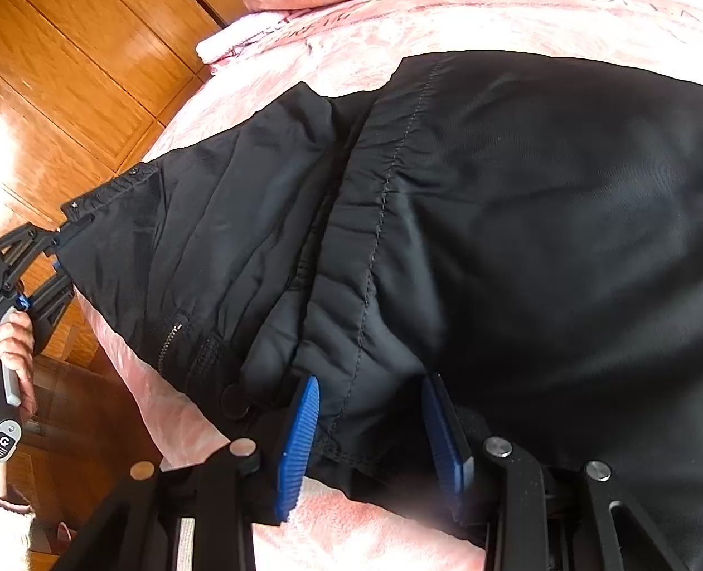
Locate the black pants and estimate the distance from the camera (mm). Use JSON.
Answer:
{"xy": [537, 243], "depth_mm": 103}

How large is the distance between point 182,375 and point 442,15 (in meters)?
0.45

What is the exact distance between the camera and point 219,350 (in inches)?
6.84

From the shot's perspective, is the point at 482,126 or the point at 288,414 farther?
the point at 482,126

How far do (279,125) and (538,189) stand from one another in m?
0.20

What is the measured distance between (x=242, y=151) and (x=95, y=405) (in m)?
1.87

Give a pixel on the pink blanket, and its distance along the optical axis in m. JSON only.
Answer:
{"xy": [369, 538], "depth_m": 0.115}

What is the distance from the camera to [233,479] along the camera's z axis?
0.214 feet

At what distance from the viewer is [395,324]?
0.410 ft

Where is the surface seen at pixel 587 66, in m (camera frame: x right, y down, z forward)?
(0.106, -0.105, 0.105)

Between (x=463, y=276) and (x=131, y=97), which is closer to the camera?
(x=463, y=276)

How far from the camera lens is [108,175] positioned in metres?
1.41

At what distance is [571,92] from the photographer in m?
0.11

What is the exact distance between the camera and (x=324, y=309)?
0.439 ft

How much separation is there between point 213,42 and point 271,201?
82.1 centimetres

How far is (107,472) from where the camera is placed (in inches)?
42.72

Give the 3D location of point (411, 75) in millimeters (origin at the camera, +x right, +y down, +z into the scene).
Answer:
(30, -115, 160)

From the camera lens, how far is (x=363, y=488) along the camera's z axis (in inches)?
4.67

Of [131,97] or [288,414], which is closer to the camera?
[288,414]
